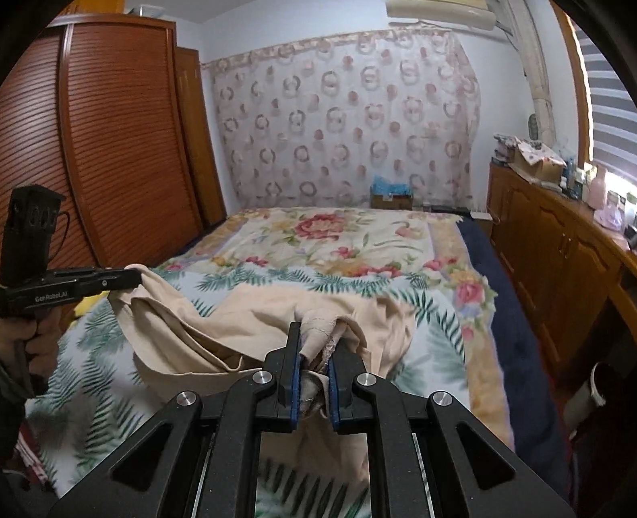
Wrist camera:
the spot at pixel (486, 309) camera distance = 0.61 m
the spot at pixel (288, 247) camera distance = 1.10 m
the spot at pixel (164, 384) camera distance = 0.15 m
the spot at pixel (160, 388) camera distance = 0.15 m
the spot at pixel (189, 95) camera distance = 1.59 m
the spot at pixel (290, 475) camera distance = 0.14 m
